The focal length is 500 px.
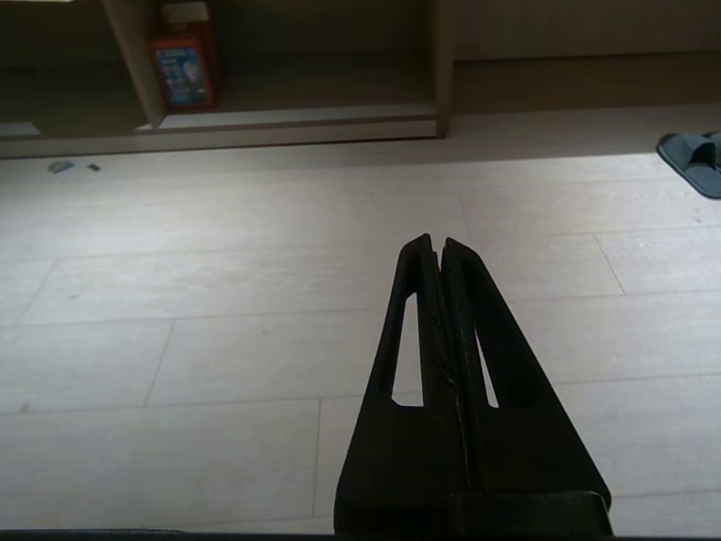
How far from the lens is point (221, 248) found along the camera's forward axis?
1.148 m

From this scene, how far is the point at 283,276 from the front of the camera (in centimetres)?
107.0

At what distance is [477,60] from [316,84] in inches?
24.70

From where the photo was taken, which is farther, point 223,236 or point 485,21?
point 485,21

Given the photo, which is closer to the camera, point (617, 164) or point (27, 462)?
point (27, 462)

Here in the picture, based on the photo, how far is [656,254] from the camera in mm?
1031

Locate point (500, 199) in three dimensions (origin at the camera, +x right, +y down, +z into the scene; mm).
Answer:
(348, -178, 1211)

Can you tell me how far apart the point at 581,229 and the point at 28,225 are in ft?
4.326

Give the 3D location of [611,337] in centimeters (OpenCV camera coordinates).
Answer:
(46.6, 12.3, 88.8)

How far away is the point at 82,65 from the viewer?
175.6 centimetres

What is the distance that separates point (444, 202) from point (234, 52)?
1.012 m

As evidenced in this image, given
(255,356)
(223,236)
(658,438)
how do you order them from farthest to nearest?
(223,236) → (255,356) → (658,438)

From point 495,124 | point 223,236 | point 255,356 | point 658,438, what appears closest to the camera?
point 658,438

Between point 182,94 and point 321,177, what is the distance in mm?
494

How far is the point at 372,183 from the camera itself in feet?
4.252

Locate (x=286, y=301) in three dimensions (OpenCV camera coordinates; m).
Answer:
(-0.145, 0.062, 1.016)

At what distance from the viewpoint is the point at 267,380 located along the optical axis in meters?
0.884

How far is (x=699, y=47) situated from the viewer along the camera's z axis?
1706mm

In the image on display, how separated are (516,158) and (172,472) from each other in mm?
1087

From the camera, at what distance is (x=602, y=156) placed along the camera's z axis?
130.9 centimetres

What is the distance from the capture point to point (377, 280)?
1034 mm

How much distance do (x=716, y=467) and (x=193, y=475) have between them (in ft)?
2.590

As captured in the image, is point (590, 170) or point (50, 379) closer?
point (50, 379)
